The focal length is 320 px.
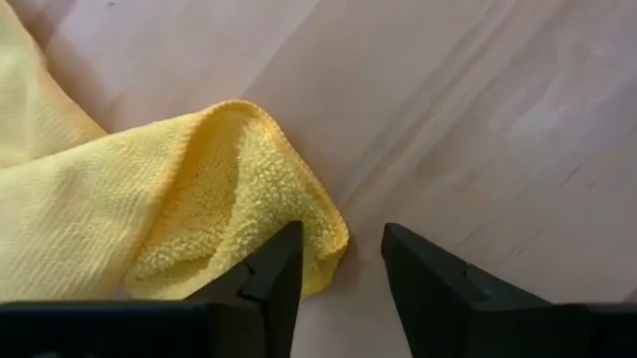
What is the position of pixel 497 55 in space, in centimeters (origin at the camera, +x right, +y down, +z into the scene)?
(5.2, -3.7, 9.4)

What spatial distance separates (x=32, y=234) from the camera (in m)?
0.101

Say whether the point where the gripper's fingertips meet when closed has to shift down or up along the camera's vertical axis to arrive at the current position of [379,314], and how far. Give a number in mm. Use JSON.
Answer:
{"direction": "down", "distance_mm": 25}

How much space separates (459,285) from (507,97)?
0.200 ft

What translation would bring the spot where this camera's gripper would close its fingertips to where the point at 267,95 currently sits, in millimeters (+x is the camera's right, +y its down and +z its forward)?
(-29, -49, 3)

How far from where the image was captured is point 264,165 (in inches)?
3.85

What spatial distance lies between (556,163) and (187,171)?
0.365ft

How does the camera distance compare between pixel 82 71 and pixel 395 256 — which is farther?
pixel 82 71

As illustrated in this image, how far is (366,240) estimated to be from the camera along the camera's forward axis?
106 millimetres

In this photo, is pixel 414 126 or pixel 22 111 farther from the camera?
pixel 22 111

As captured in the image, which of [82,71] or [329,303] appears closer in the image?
[329,303]

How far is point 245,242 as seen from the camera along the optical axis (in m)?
0.099

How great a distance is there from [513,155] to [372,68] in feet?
0.164

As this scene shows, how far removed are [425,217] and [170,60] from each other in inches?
4.26

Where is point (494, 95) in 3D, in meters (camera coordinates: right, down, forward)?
(0.051, -0.026, 0.095)

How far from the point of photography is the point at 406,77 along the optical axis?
0.100 metres

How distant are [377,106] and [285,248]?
5.4 centimetres

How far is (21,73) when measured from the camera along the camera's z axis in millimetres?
125

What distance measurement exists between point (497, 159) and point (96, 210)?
0.125 meters

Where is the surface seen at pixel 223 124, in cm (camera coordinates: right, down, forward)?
(-3.1, -1.8, 10.2)

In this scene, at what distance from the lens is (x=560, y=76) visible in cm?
9.0

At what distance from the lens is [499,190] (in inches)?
3.77

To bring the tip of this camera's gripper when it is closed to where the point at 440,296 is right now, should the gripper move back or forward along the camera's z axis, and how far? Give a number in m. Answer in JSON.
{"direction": "back", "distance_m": 0.042}

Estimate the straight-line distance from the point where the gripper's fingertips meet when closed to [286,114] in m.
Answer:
0.048

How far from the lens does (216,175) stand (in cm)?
10.5
